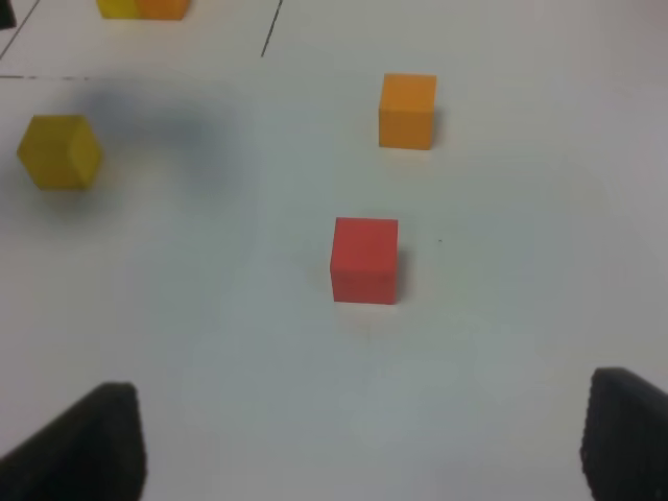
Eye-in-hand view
How far is the red cube at pixel <364, 262> from me, looking through this camera? No need to be exact.

around 386 mm

Measure the orange cube at pixel <407, 110> for me, longest side. No need to be exact.

around 56 mm

How wide does the hand have to open to take the red cube at pixel <364, 262>? No need to be exact.

around 41 mm

